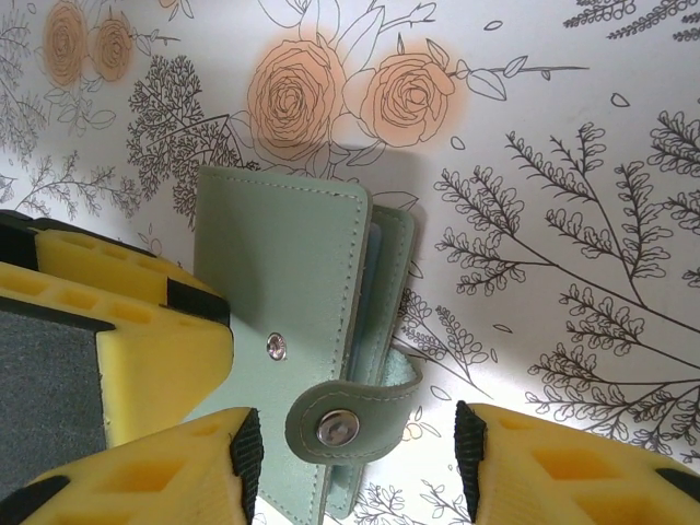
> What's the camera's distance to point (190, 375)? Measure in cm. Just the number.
11.1
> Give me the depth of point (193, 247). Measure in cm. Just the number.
17.3
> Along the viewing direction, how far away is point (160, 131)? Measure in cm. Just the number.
17.7
